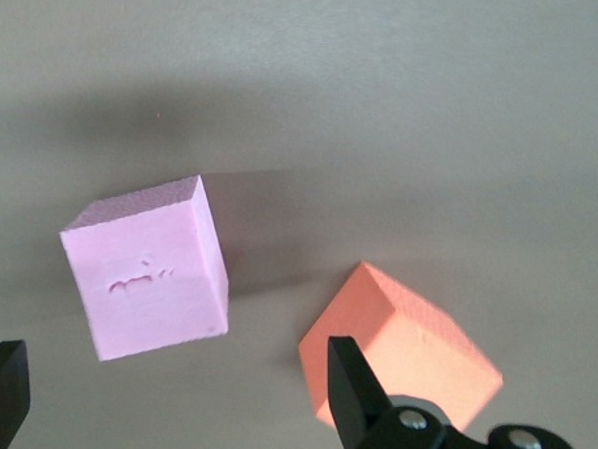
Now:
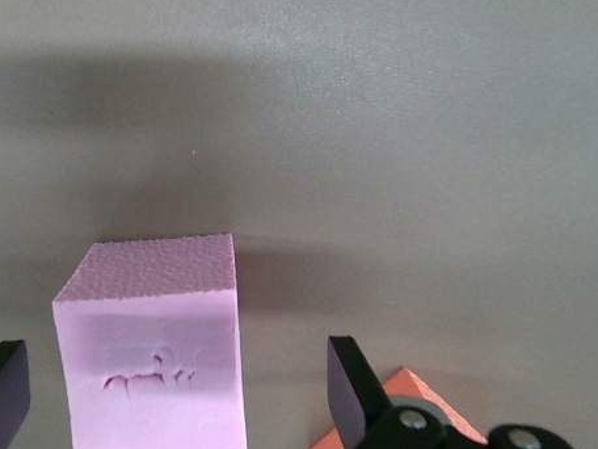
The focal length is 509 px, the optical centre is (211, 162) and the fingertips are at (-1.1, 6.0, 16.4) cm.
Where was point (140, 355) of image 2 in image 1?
[132, 263]
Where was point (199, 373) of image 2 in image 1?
[177, 269]
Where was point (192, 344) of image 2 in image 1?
[167, 247]
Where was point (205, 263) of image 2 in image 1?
[174, 192]
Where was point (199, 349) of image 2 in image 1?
[174, 250]
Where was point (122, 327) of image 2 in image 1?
[114, 243]
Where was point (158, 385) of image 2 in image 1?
[148, 284]
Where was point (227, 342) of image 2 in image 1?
[193, 241]
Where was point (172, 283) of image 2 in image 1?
[148, 206]
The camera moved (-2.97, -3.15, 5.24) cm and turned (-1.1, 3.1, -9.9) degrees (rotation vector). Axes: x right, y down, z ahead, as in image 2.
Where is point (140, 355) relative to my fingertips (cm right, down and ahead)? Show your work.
Same point in image 1: (132, 263)
Lens distortion: small
Corrected for the turn = (132, 263) rotated by (1.1, -3.1, 9.9) degrees = (88, 236)
Parallax in y = 236 - 355 = -119 px
Pixels from centre = 236 - 162 = 74 px
Depth = (focal length * move down - pixels from centre * move ahead) / parallax = (509 * (-3.15) - 74 * 5.24) / (-119) = (-1603.35 - 387.76) / (-119) = -1991.11 / (-119) = 16.7 cm
Right of the camera = (x - centre x) * depth / focal length = (140 - 211) * 16.7 / 509 = -2.3 cm
Down from the camera = (y - centre y) * depth / focal length = (355 - 162) * 16.7 / 509 = 6.3 cm
From the fingertips = (right, down, depth) - fingertips = (-2.3, 6.3, 16.7) - (-1.1, 6.0, 16.4) = (-1.2, 0.3, 0.3) cm
Between the fingers? yes
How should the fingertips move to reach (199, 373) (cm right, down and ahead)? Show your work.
Same point in image 1: (177, 269)
Lens distortion: small
Corrected for the turn = (177, 269) rotated by (1.1, -3.1, 9.9) degrees = (132, 250)
Parallax in y = 250 - 373 = -123 px
Pixels from centre = 250 - 162 = 88 px
Depth = (focal length * move down - pixels from centre * move ahead) / parallax = (509 * (-3.15) - 88 * 5.24) / (-123) = (-1603.35 - 461.12) / (-123) = -2064.47 / (-123) = 16.8 cm
Right of the camera = (x - centre x) * depth / focal length = (199 - 211) * 16.8 / 509 = -0.4 cm
Down from the camera = (y - centre y) * depth / focal length = (373 - 162) * 16.8 / 509 = 7.0 cm
From the fingertips = (right, down, depth) - fingertips = (-0.4, 7.0, 16.8) - (-1.1, 6.0, 16.4) = (0.7, 1.0, 0.4) cm
Between the fingers? maybe
